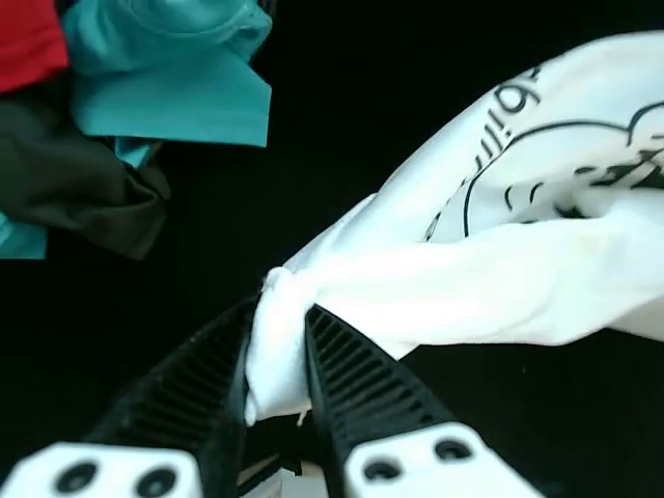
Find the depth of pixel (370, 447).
Approx. 7.8 centimetres.

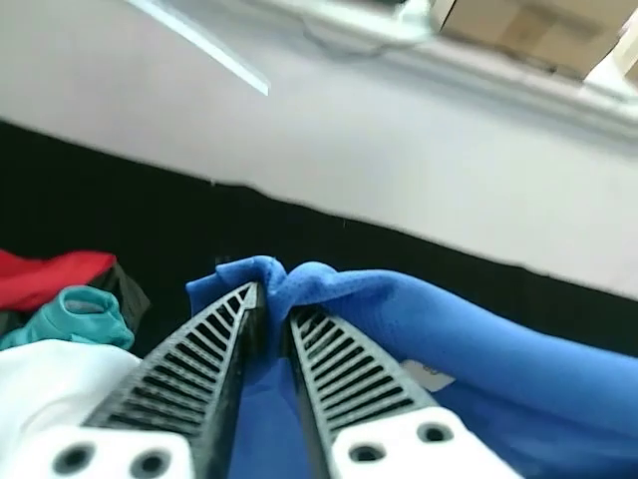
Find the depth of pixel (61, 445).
Approx. 6.9 centimetres.

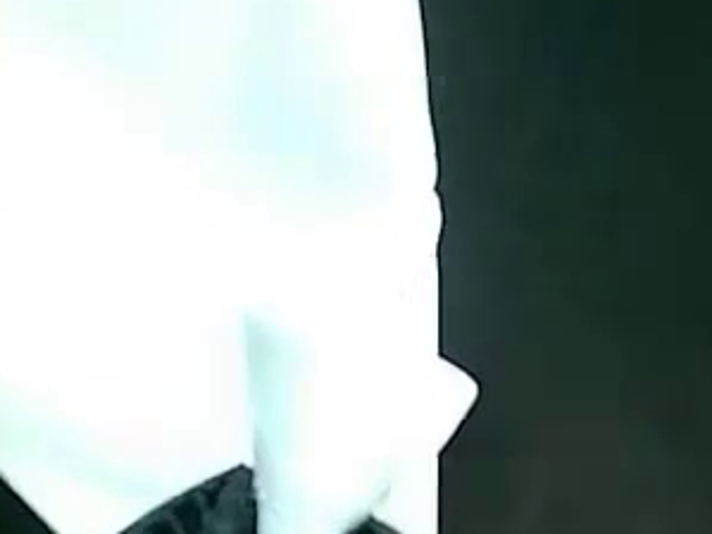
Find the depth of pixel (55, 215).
Approx. 17.4 centimetres.

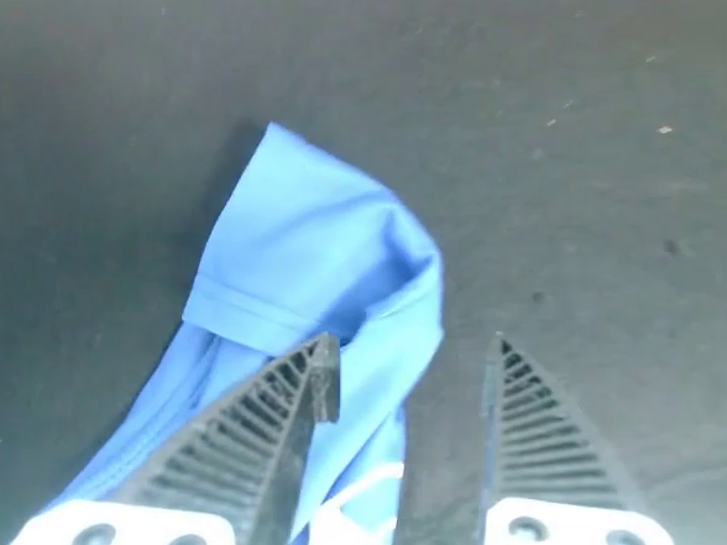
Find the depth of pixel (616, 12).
Approx. 26.4 centimetres.

